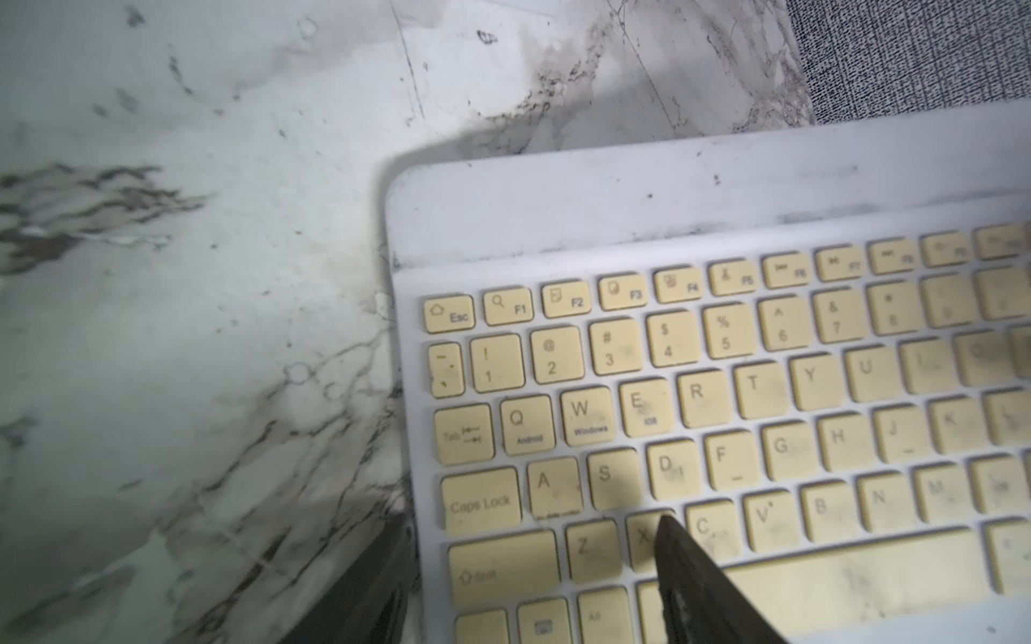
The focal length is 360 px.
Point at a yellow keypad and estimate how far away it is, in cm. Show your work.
Pixel: (621, 289)
Opposite edges: (599, 294), (647, 289)
Apparent span = sqrt((647 - 599)**2 + (294 - 289)**2) = 48 px
Physical span ~ 1.3 cm
Distance from the camera = focal length * physical span / apparent span = 360 * 1.3 / 48 = 9.8 cm
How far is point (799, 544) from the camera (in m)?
0.086
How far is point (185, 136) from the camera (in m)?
0.074
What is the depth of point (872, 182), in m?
0.105
